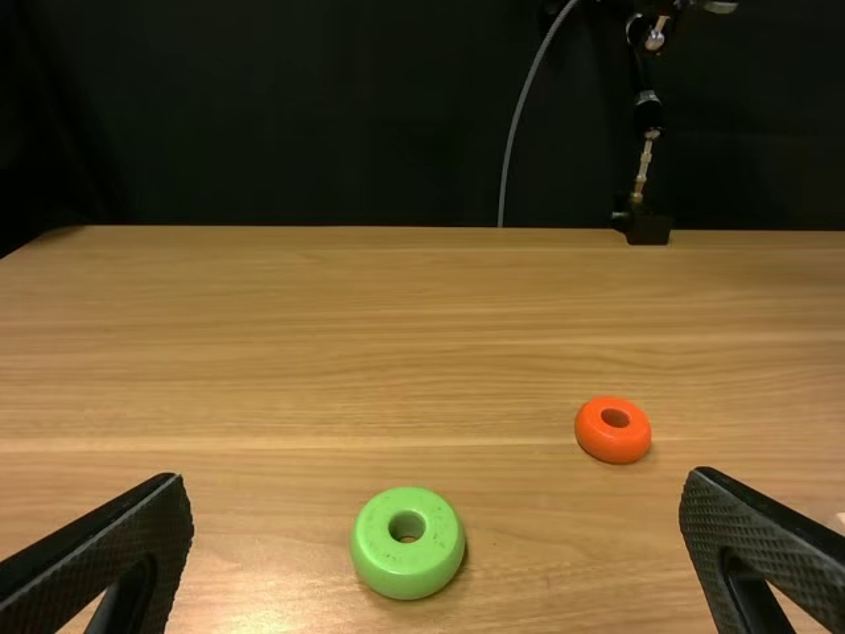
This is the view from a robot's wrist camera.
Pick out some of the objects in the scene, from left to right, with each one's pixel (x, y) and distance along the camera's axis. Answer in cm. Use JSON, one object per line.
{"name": "green ring", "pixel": [407, 543], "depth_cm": 22.7}
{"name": "orange ring", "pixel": [610, 429], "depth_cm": 29.3}

